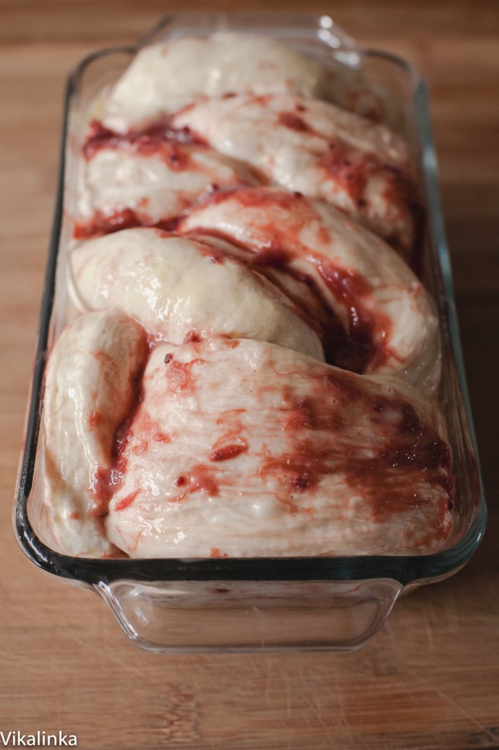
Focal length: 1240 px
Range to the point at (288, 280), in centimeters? Approx. 38.5 centimeters
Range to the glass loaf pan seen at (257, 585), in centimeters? Approx. 34.8 centimeters
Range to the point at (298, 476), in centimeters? Approx. 34.2 centimeters
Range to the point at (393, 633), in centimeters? Approx. 39.4 centimeters
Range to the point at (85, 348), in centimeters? Approx. 37.3 centimeters
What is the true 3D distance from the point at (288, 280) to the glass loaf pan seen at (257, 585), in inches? Approx. 3.8 inches
